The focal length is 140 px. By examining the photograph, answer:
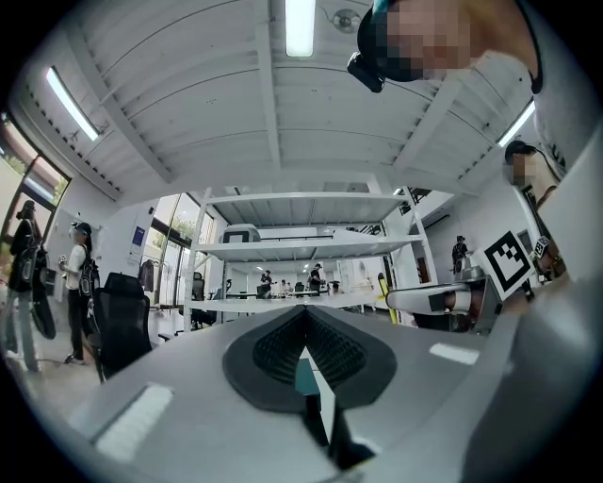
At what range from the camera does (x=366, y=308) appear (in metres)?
3.758

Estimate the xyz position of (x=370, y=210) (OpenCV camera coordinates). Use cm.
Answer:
(73.2, -31.0, 144.2)

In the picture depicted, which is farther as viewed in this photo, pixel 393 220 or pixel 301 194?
pixel 393 220

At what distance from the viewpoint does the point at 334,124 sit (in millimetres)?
1418

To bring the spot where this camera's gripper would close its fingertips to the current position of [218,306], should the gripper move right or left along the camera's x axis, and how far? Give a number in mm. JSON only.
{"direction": "left", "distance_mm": 565}

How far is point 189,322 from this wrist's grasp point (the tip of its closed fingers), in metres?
1.124

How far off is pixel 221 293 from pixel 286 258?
0.785 m

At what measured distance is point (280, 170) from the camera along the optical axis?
1.852m

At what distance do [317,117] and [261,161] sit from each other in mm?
990

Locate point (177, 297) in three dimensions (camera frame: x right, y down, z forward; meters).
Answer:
(-4.071, 1.892, 3.528)

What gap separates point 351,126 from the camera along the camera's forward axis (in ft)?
4.747

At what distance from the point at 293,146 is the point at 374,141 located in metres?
1.132

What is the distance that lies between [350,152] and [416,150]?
1.026m

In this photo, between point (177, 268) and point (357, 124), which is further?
point (177, 268)

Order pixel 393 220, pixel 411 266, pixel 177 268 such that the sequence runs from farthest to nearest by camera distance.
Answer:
pixel 177 268 > pixel 393 220 > pixel 411 266

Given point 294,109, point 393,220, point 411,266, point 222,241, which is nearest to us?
point 222,241

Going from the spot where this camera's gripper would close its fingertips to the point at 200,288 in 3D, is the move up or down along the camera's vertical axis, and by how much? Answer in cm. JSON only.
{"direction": "down", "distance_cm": 94.6}

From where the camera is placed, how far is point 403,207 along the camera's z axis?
14.895 ft

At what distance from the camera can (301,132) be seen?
1.513m

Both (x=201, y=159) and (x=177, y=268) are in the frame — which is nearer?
(x=201, y=159)

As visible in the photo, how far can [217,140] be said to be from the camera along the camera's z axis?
4.708ft

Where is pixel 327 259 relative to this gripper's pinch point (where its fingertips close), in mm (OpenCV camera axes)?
(255, 171, 1414)

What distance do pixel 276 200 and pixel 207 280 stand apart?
5582 mm

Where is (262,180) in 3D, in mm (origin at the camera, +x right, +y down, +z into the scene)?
(-589, -848, 1924)

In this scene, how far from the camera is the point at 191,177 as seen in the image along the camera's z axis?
5.979 ft

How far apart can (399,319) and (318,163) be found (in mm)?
2294

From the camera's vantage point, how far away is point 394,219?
64.63 inches
